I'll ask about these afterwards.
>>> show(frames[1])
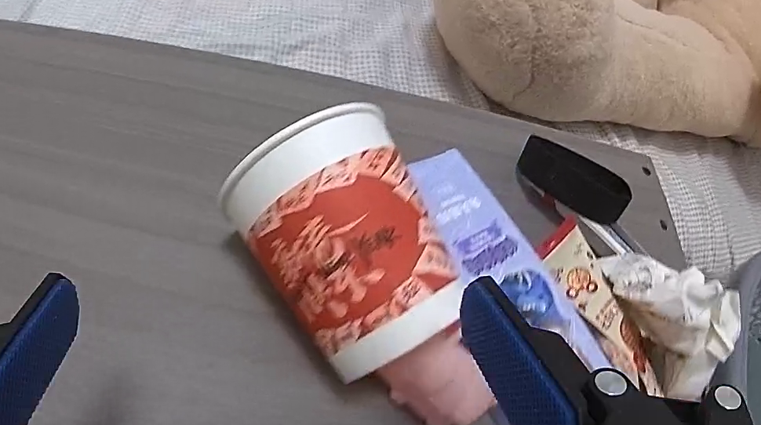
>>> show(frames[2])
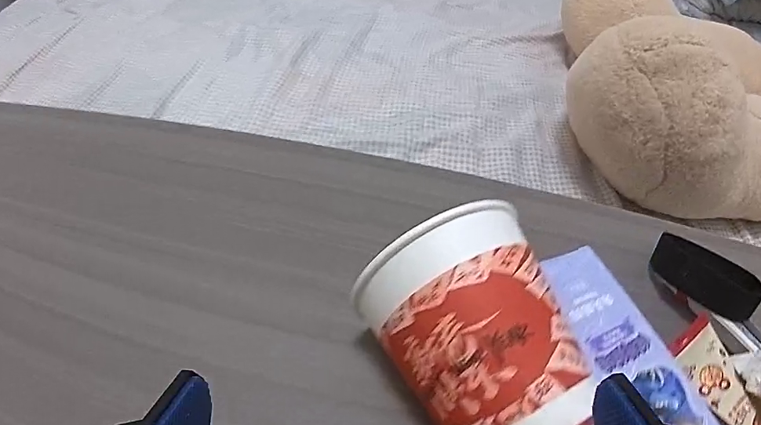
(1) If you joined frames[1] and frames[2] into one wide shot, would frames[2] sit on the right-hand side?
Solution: No.
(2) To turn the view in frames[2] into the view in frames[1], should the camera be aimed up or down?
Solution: Down.
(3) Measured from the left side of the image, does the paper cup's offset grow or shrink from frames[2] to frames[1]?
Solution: Shrink.
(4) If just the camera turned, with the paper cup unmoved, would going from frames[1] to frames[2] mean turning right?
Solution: No.
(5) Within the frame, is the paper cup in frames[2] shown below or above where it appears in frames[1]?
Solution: Below.
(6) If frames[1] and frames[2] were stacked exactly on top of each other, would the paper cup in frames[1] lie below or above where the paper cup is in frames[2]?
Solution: Above.
